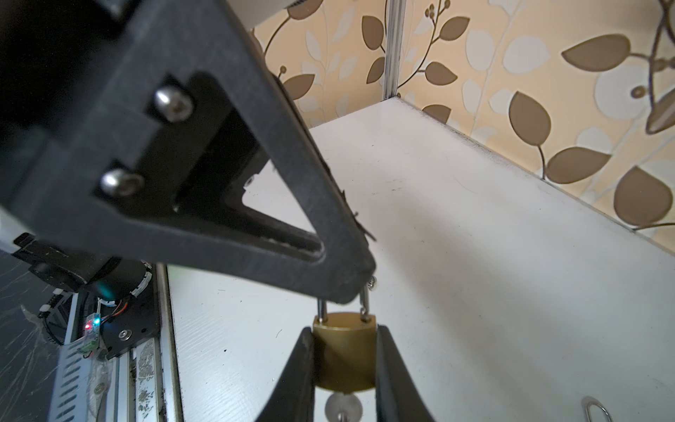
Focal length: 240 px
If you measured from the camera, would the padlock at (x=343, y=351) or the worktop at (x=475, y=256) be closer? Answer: padlock
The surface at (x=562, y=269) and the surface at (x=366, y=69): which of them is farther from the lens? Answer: surface at (x=366, y=69)
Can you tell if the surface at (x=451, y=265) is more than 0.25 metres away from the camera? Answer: Yes
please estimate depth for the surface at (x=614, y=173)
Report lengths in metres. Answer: 0.428
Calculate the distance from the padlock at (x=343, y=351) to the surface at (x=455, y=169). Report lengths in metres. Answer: 0.532
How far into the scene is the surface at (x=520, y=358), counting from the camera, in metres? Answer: 0.298
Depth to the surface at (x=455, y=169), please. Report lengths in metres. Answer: 0.538
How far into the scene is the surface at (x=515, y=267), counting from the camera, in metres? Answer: 0.378
